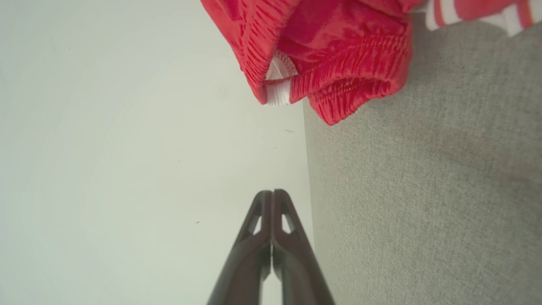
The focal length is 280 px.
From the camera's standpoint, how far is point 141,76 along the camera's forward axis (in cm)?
46.2

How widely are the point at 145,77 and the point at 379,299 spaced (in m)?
0.454

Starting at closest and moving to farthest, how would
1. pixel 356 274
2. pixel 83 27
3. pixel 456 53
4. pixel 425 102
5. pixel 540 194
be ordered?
1. pixel 540 194
2. pixel 456 53
3. pixel 425 102
4. pixel 356 274
5. pixel 83 27

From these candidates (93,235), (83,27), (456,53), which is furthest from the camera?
(93,235)

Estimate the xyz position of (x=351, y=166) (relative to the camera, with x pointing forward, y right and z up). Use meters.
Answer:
(0.238, 0.070, -0.012)

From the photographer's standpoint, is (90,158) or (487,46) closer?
(487,46)

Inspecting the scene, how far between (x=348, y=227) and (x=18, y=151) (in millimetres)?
541

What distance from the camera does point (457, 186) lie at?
12.4 centimetres

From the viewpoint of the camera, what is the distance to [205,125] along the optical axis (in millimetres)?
497

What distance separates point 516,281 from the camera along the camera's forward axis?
0.101 metres

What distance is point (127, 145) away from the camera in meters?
0.490

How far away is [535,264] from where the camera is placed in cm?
9.3

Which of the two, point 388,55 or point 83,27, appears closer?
point 388,55

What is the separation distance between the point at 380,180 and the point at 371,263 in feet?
0.271

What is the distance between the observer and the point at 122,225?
1.726 ft

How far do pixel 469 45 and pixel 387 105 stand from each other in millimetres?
66

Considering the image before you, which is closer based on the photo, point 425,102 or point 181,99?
point 425,102

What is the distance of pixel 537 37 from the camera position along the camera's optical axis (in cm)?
8.2

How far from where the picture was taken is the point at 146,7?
451 mm

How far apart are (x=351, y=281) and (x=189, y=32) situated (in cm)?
44.7

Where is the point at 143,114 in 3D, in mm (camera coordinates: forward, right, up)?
(479, -216, 64)

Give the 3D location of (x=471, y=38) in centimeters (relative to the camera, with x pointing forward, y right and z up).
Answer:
(10.6, 7.8, 4.5)

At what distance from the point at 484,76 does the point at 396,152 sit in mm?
70
